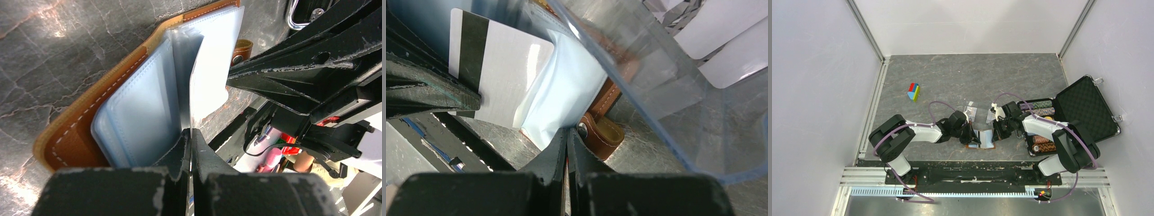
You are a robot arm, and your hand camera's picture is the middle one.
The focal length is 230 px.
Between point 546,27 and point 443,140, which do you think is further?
point 443,140

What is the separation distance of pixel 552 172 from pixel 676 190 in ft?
0.164

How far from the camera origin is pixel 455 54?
129mm

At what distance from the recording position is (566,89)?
0.129 m

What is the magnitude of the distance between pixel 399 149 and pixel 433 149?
0.459 ft

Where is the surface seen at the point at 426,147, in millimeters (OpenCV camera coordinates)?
(-206, 54, 299)

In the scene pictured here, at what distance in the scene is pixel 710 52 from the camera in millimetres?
78

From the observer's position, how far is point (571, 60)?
11.8 cm

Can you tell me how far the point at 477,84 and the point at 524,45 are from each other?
0.152 ft

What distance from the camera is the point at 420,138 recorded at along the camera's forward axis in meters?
0.297

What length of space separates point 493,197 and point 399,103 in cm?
14.1

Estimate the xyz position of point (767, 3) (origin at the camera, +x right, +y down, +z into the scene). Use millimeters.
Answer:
(54, -30, 65)

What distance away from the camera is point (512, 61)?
131mm

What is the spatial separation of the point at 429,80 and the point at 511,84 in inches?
1.82

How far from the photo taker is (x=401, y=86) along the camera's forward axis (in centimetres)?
12.2

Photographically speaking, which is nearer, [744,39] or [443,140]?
[744,39]

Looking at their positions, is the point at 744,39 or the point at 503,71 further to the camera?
the point at 503,71

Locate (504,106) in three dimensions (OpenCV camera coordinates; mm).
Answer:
(-51, -1, 157)

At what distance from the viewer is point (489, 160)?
240 mm

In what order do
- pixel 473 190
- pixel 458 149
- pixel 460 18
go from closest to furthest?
pixel 473 190 → pixel 460 18 → pixel 458 149

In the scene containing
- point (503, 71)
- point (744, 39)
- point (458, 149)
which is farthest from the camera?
point (458, 149)

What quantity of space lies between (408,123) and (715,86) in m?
0.350

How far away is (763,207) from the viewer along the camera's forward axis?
0.116 metres
